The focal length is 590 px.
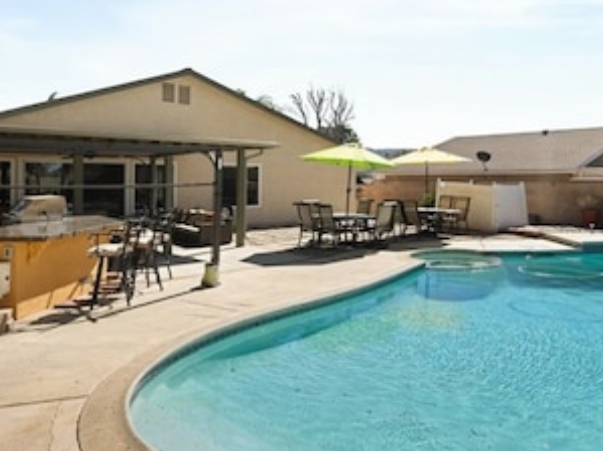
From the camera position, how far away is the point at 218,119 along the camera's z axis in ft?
63.8

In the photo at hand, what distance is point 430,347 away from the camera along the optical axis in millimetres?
7616

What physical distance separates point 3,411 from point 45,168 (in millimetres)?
13456

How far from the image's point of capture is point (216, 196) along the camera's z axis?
1172 cm

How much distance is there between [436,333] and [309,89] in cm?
4934

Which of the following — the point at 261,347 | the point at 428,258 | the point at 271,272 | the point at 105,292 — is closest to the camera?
the point at 261,347

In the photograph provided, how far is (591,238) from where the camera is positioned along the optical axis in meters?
14.4

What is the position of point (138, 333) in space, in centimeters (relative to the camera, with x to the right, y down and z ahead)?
(-173, 117, 732)

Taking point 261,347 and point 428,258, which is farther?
point 428,258

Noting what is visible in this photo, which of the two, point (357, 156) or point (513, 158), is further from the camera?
point (513, 158)

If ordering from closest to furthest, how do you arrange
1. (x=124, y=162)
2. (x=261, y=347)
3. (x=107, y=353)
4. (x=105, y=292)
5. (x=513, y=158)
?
(x=107, y=353)
(x=261, y=347)
(x=105, y=292)
(x=124, y=162)
(x=513, y=158)

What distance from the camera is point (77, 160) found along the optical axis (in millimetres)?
13501

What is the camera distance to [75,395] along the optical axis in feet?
17.6

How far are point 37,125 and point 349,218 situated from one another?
8011mm

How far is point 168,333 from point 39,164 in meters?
11.7

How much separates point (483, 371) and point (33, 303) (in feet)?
18.6

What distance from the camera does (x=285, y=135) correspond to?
67.9 feet

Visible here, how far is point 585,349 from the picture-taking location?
718 centimetres

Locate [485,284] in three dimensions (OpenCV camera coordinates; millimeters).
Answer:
(3598, 1168, 11165)

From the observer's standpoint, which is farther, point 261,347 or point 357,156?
point 357,156

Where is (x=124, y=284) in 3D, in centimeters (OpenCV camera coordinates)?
(-234, 78, 906)

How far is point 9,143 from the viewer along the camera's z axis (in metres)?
10.3

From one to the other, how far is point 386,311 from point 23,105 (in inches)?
424
